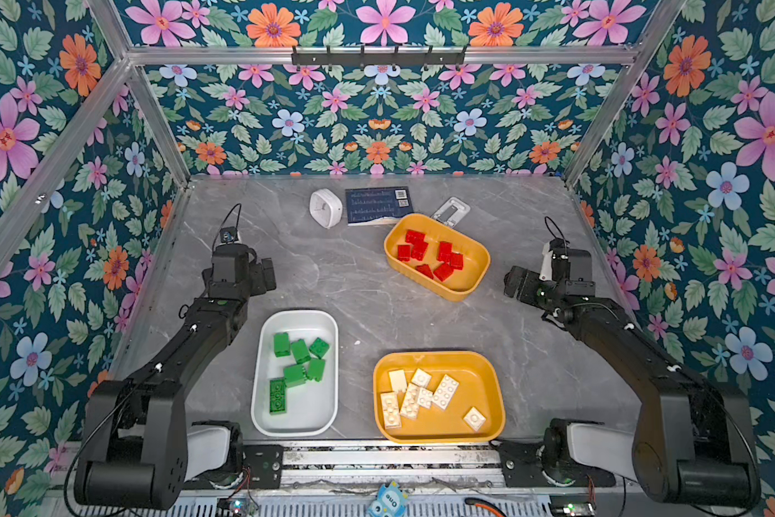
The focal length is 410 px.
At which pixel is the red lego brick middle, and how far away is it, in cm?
(444, 249), 103.5 cm
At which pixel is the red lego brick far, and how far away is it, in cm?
(416, 239), 105.2 cm
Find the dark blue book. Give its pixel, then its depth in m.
(364, 206), 1.139 m
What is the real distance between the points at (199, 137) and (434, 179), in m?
0.692
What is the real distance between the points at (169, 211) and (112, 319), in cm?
36.4
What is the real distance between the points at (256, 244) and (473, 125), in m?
0.674
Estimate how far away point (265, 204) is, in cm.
115.3
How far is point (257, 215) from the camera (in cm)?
114.2
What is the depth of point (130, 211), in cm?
101.0
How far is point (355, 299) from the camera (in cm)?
98.0
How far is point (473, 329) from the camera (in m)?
0.920
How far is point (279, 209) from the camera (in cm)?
114.9
